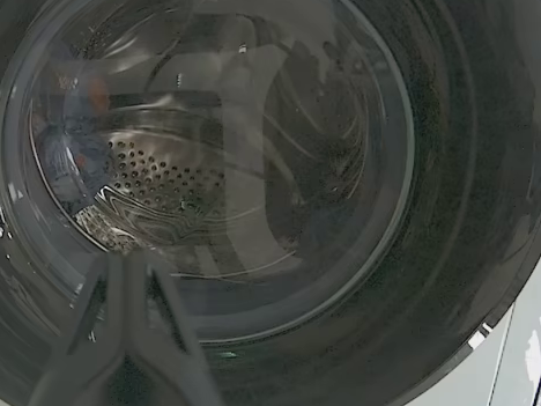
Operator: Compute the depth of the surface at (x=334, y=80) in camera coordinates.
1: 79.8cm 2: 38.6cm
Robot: 2
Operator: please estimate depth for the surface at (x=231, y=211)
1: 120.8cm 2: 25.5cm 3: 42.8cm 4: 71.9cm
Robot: 3
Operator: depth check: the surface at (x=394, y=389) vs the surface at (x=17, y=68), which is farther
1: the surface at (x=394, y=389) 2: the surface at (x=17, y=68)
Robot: 1
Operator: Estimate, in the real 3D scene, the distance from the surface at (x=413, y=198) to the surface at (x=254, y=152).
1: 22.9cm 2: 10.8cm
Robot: 2
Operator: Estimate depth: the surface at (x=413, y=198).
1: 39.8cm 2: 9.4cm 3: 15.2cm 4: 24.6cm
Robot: 1
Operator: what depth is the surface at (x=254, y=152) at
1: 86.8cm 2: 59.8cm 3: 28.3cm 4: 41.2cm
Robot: 4
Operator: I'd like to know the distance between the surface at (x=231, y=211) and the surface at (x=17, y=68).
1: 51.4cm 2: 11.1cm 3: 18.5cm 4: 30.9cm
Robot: 3
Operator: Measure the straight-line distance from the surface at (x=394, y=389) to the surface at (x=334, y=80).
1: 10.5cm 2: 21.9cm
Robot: 2
